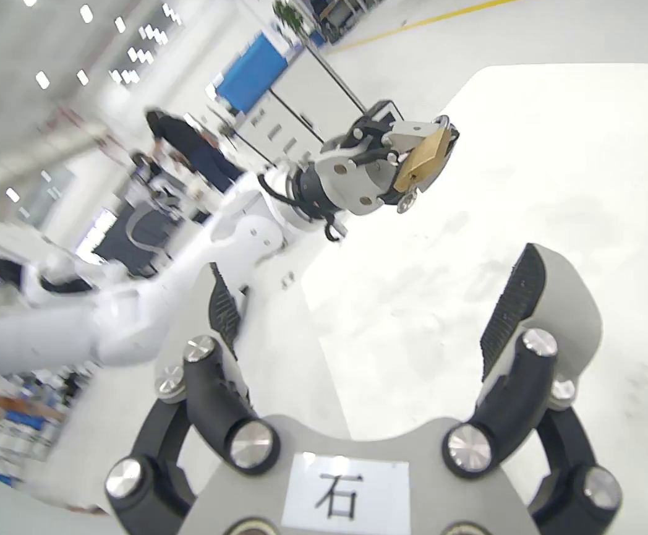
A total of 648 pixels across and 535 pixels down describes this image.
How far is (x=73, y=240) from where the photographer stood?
562.6 centimetres

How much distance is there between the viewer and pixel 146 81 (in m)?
5.377

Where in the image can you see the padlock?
(425, 156)

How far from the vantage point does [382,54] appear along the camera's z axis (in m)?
3.478

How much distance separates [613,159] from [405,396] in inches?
13.71

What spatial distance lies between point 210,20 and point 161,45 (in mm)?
1022

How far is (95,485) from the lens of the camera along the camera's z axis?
9.794ft

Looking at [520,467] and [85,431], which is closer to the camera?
[520,467]

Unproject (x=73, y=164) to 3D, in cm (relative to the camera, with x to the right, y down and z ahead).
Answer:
(-460.0, -188.4, 539.7)

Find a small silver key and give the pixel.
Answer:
(407,201)

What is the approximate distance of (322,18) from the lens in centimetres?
505.7

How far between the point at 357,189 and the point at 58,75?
23.419 ft

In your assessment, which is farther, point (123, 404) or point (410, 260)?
point (123, 404)

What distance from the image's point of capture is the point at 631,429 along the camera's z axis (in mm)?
182

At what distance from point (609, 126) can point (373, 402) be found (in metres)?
0.432

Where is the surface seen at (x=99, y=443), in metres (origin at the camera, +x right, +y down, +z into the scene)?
(-2.542, 1.999, 3.460)

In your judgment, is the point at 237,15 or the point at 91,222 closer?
the point at 237,15

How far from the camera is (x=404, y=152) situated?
0.822 ft

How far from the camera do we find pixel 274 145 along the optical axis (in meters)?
2.033
